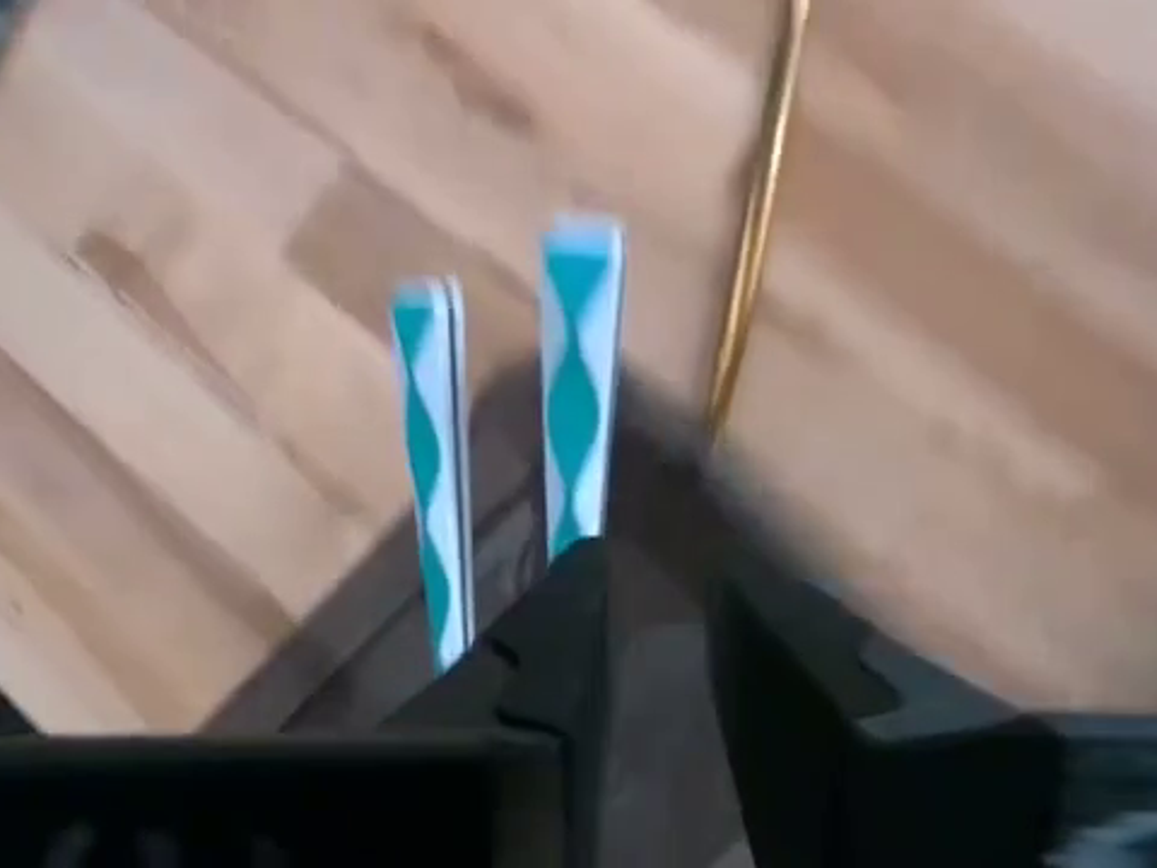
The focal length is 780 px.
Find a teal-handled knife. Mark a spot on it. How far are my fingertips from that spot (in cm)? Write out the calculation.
Where the fingertips would meet: at (658, 568), depth ≈ 10.9 cm
Teal-handled knife: at (598, 309), depth ≈ 13.8 cm
Ahead = object depth - fingertip depth = 13.8 - 10.9 = 2.9 cm
Right of the fingertips ≈ -0.8 cm
Down from the fingertips ≈ -4.0 cm
Distance = sqrt(ahead^2 + right^2 + down^2) = sqrt(2.9^2 + (-0.8)^2 + (-4.0)^2) = 5.0 cm
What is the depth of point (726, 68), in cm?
22.9
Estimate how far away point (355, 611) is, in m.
0.250
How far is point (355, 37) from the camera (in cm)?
24.9
